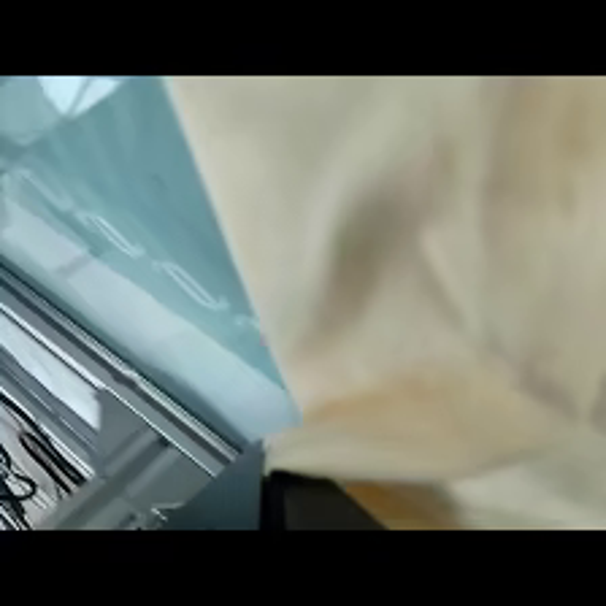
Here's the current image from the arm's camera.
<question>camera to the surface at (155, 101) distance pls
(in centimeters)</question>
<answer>Estimated at 16.3 centimeters.</answer>
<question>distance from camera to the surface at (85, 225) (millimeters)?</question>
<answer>It's roughly 248 millimeters from the lens.</answer>
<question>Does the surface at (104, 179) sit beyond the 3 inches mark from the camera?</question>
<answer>Yes</answer>
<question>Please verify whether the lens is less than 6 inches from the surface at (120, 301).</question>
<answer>No</answer>
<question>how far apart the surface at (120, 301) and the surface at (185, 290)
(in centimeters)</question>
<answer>Roughly 6.3 centimeters.</answer>
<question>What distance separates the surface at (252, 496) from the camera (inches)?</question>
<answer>It's 6.0 inches away.</answer>
